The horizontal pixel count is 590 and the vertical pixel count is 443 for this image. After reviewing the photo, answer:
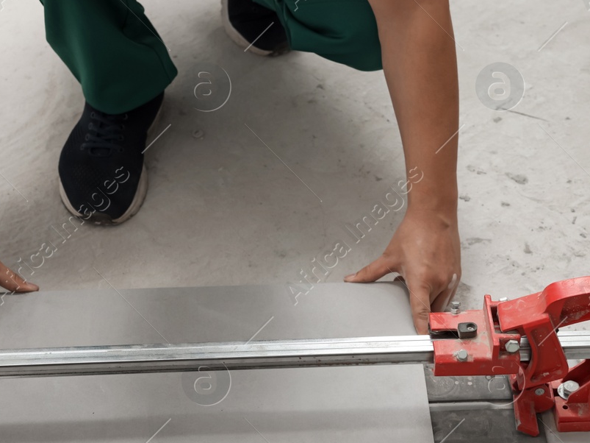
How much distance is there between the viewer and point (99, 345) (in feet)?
4.63

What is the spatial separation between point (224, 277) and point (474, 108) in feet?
2.07

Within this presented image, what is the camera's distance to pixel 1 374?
52.1 inches

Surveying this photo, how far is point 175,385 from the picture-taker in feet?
4.69

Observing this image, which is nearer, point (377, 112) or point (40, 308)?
point (40, 308)

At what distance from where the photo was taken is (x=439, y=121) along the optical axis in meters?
1.49

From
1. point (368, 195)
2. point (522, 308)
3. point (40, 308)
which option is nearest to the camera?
point (522, 308)

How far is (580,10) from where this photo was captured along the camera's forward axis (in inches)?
85.6

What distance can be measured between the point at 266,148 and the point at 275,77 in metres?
0.20

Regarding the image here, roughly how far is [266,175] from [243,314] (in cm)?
41

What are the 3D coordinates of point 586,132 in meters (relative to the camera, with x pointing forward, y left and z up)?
(1.91, -0.56, 0.17)

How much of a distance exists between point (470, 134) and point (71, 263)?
0.78 m

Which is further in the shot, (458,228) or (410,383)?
(458,228)

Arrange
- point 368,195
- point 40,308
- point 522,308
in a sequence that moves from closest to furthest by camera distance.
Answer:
point 522,308 → point 40,308 → point 368,195

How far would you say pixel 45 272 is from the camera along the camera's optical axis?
170 centimetres

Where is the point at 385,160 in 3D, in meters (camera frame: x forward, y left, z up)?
(1.87, -0.17, 0.11)

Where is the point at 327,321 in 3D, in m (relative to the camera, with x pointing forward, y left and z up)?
(1.50, -0.05, -0.15)

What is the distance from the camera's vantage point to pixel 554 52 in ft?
6.83

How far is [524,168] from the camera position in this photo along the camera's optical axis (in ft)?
6.06

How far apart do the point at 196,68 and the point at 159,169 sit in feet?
0.96

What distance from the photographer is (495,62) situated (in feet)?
6.77

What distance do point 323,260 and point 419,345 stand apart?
1.44ft

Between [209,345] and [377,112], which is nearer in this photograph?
[209,345]
